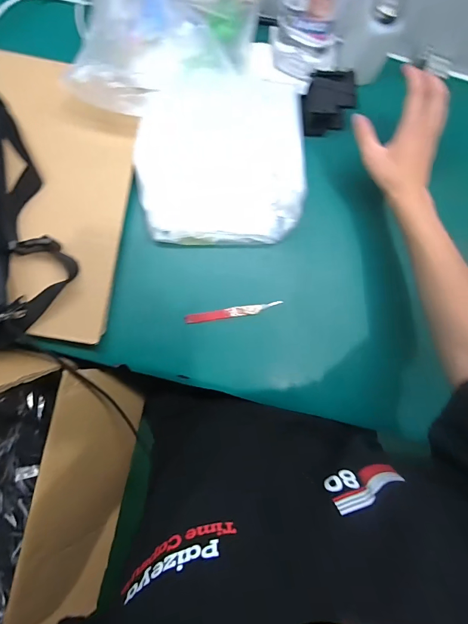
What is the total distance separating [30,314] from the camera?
46.9 centimetres

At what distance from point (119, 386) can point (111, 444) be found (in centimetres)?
11.2

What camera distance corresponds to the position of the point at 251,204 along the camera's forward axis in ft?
1.715

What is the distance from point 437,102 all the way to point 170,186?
0.365 m

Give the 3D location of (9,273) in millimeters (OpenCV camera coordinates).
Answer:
(-307, -53, 470)

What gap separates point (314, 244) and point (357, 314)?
12.9 cm

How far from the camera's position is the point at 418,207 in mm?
429

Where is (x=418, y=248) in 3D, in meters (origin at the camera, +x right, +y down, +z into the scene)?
(0.236, -0.081, 0.440)

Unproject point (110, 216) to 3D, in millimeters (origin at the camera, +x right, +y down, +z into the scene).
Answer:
(-177, -137, 490)

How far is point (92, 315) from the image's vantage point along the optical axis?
478mm

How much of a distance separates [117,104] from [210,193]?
0.163 metres

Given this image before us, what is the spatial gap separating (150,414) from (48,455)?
0.175 m

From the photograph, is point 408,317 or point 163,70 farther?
point 408,317

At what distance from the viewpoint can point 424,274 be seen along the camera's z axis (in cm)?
43.9

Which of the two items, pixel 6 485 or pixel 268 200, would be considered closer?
pixel 268 200

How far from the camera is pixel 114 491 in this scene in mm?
646

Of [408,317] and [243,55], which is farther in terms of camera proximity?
[408,317]

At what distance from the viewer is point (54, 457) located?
497 mm

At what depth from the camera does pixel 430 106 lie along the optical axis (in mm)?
428

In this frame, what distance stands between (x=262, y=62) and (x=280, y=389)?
0.506 meters

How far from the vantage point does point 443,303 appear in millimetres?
417
